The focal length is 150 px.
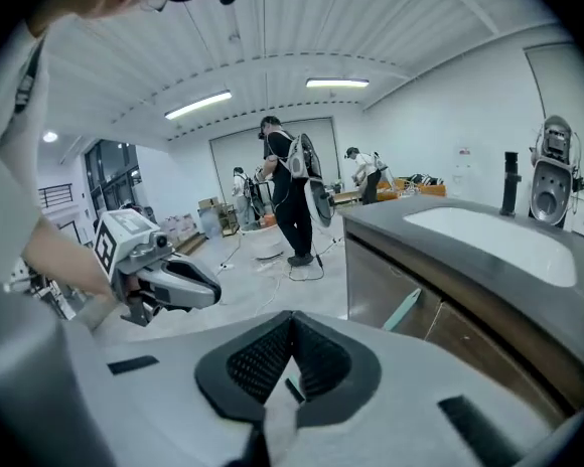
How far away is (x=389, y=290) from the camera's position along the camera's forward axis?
0.35m

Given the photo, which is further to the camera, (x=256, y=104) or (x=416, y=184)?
(x=256, y=104)

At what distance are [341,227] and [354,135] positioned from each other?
314.5cm

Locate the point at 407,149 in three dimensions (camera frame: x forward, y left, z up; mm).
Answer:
(2674, -2569, 1894)

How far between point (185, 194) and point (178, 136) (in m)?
1.70

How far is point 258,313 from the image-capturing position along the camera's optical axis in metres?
1.11

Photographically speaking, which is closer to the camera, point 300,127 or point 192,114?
point 192,114

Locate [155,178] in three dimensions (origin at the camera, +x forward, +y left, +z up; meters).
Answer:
(3.492, 4.075, 1.678)

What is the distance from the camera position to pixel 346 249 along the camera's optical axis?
56.4 centimetres

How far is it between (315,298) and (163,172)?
5157 mm

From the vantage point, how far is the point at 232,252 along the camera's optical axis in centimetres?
249.3

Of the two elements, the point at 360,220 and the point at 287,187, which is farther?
the point at 287,187

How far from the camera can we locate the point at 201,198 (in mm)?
3918

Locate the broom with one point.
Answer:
(407, 308)

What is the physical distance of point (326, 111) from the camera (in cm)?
350.8

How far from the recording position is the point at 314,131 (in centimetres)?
378.9

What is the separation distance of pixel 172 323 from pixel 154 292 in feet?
5.03

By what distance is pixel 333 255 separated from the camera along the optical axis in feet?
5.70
